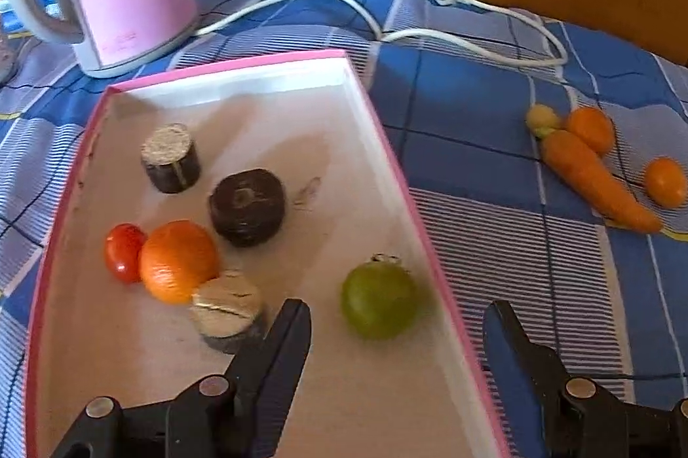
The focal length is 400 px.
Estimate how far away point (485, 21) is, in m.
0.390
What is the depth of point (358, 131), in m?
0.258
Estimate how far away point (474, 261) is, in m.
0.209
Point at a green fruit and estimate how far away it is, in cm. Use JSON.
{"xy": [378, 294], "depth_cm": 15.9}
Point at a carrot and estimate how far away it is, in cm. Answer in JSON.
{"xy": [567, 155], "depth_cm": 25.0}
